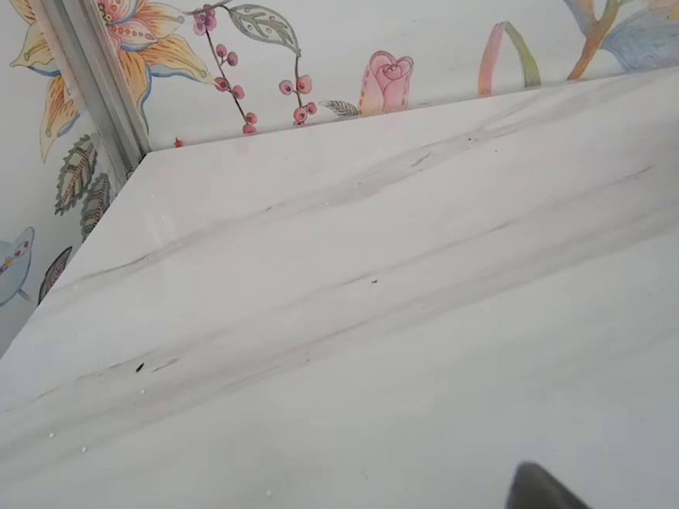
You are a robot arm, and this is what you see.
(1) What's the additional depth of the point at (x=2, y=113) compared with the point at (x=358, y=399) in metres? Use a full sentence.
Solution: The extra depth of the point at (x=2, y=113) over the point at (x=358, y=399) is 0.135 m.
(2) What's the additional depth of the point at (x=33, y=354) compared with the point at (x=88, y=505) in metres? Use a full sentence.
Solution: The extra depth of the point at (x=33, y=354) over the point at (x=88, y=505) is 0.079 m.
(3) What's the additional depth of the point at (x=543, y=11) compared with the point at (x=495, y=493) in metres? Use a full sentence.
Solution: The extra depth of the point at (x=543, y=11) over the point at (x=495, y=493) is 0.243 m.
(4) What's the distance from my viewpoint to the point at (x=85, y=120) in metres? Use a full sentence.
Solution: From the viewpoint of this photo, the point at (x=85, y=120) is 0.494 m away.
